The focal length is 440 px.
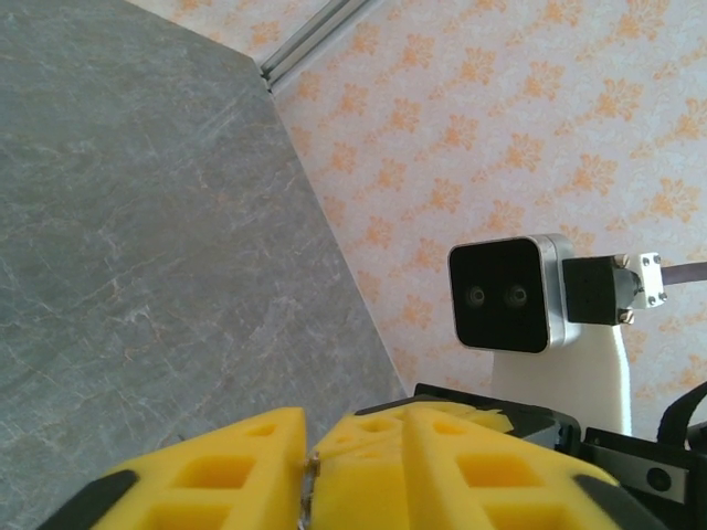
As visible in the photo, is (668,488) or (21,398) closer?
(668,488)

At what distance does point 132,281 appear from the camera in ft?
1.167

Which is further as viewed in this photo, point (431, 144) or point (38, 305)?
point (431, 144)

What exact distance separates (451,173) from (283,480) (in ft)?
2.053

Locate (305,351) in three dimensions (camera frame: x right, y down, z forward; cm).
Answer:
(-4.8, 9.7, 49.4)

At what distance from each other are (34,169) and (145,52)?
0.233 metres

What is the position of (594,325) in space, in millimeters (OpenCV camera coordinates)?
(86, 21, 150)

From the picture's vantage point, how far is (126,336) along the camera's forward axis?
1.091 feet

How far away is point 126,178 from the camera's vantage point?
0.396m

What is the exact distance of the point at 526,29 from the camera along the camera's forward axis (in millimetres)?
574

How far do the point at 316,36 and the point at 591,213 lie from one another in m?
0.499

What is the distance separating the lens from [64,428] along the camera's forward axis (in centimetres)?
27.4

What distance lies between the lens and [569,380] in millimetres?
157

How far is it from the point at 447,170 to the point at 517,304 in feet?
1.724

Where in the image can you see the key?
(306, 485)

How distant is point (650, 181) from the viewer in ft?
1.739

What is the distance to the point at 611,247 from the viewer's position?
55.8cm

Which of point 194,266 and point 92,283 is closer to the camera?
point 92,283
